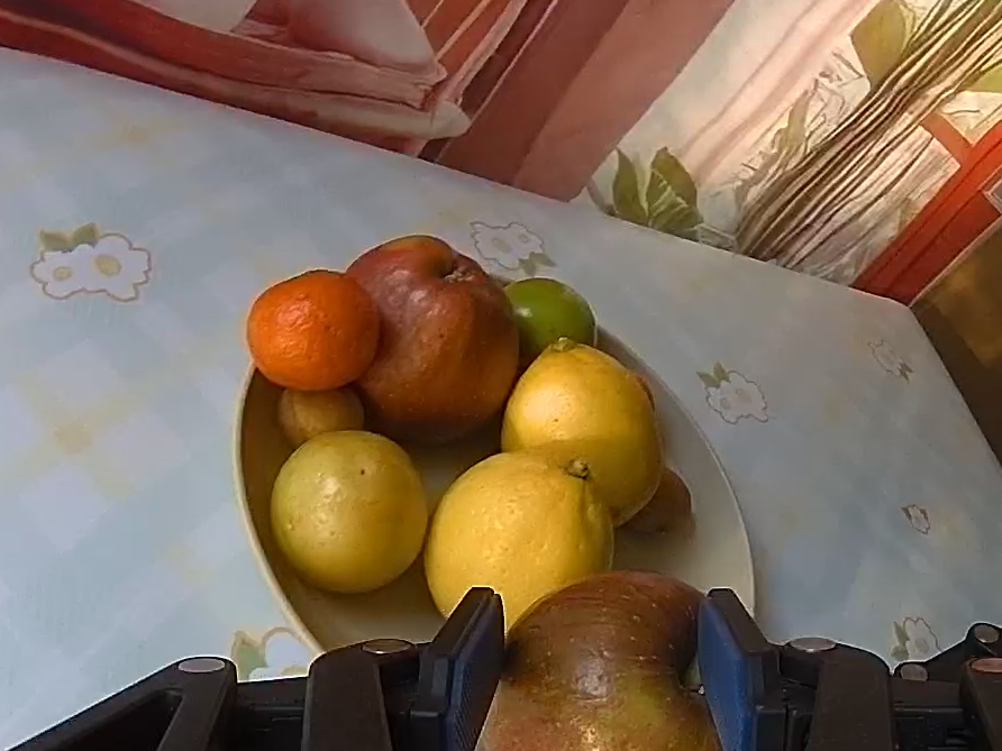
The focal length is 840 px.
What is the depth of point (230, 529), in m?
0.22
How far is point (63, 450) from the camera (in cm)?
19.8
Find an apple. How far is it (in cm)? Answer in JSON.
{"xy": [619, 719], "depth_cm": 12.4}
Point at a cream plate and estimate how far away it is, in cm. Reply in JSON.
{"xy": [722, 516], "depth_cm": 30.5}
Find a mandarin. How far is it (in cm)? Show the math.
Position in the image: (315, 329)
Opposite edges: (313, 271), (313, 392)
Span in pixels = 392 − 271 = 121 px
Actual span ≈ 3.3 cm
Depth = focal length × actual span / span in pixels = 840 × 3.3 / 121 = 22.9 cm
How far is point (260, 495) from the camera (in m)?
0.21
